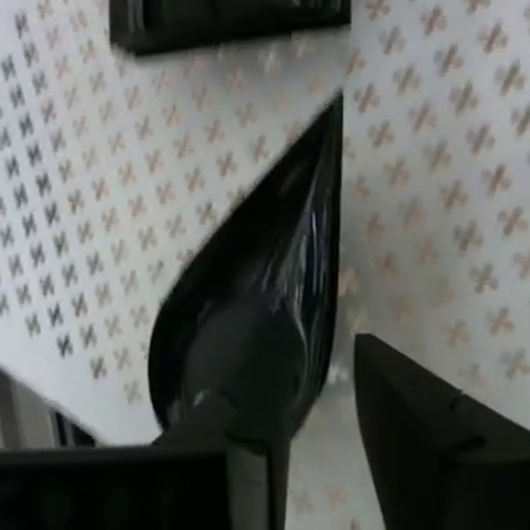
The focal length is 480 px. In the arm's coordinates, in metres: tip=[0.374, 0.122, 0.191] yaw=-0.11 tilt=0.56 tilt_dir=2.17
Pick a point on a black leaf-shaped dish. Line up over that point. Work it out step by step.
Black leaf-shaped dish: at (258, 295)
Spot straight below the gripper: (339, 349)
Offset right in the picture ≈ -0.020 m
Offset up in the picture ≈ 0.013 m
Picture right, in the arm's axes = (cos(yaw), sin(yaw)) = (cos(-0.11), sin(-0.11)) = (0.994, -0.110)
Picture up, in the arm's axes = (-sin(yaw), cos(yaw)) = (0.110, 0.994)
Move = offset right * picture right + offset up * picture up = -0.020 * (0.994, -0.110) + 0.013 * (0.110, 0.994) = (-0.018, 0.015) m
Target = tip + move = (0.374, 0.122) + (-0.018, 0.015) = (0.356, 0.137) m
Length of the move = sqrt((-0.018)^2 + 0.015^2) = 0.023 m
Lined up to begin with (within 0.02 m)? 0.023 >= 0.02, so no
